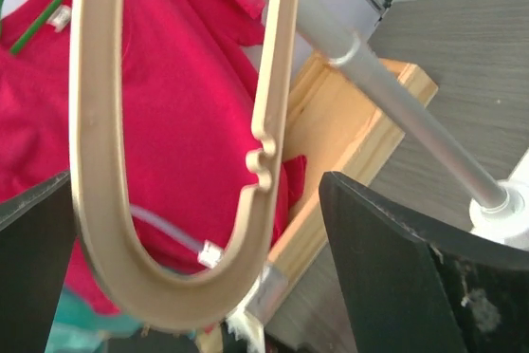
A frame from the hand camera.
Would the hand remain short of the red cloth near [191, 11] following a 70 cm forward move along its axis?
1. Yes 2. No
2
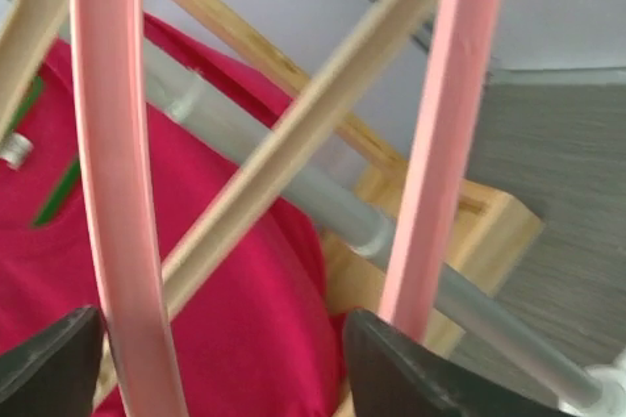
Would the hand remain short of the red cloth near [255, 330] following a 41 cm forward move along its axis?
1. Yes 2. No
2
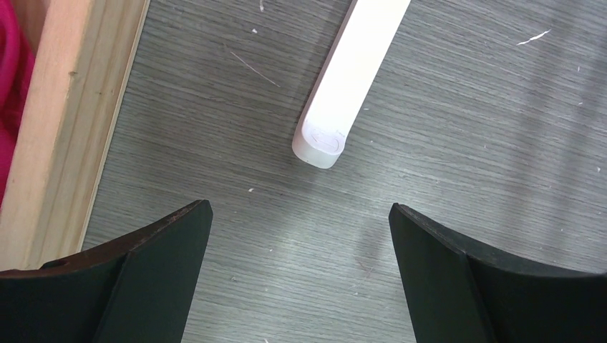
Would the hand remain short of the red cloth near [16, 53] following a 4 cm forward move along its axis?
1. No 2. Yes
2
